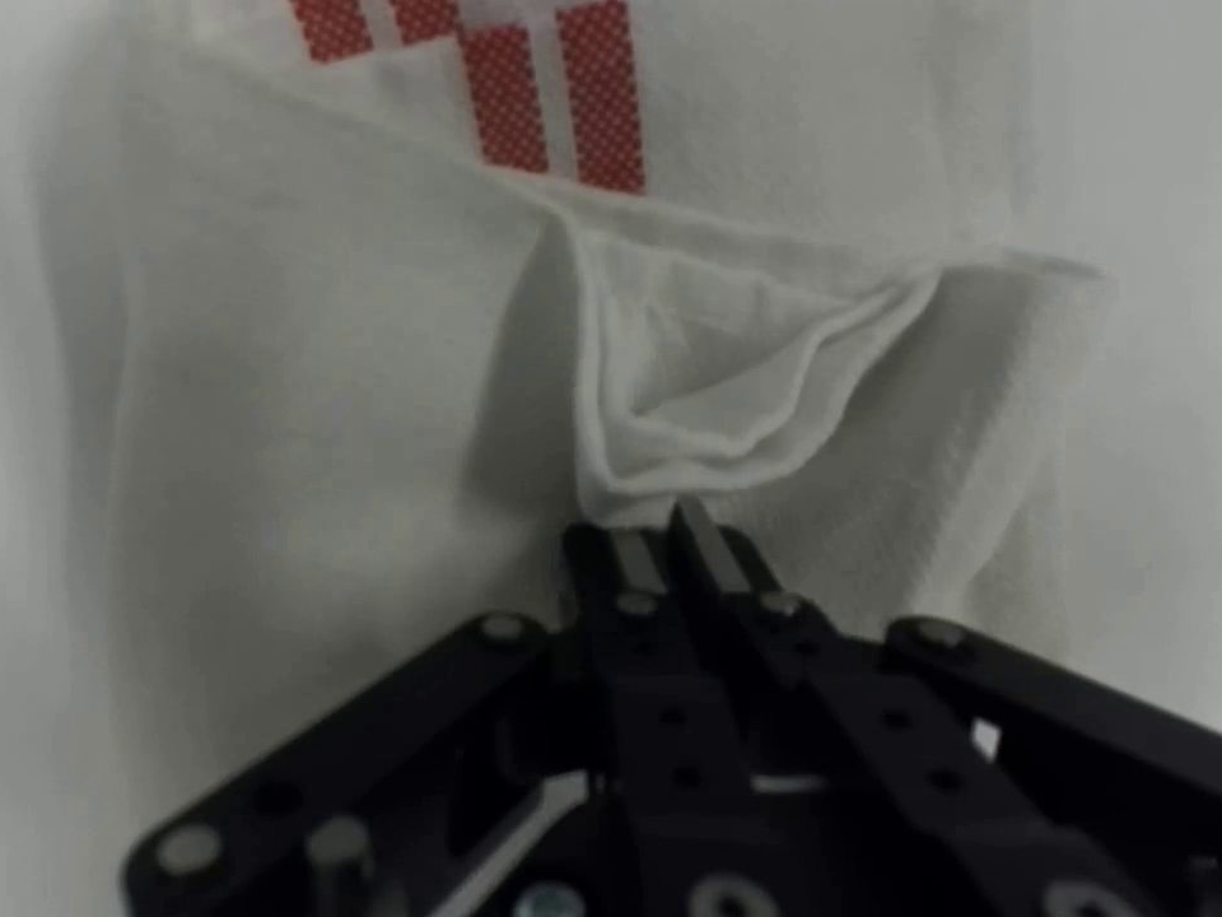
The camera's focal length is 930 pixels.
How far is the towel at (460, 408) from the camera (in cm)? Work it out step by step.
Actual size ≈ 16.8 cm
Edges: (120, 408), (1063, 408)
Size in pixels = 1063 - 120 = 943 px
Depth = focal length × actual size / size in pixels = 930 × 16.8 / 943 = 16.6 cm
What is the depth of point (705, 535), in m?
0.153
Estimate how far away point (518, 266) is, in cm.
16.0
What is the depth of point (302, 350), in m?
0.157
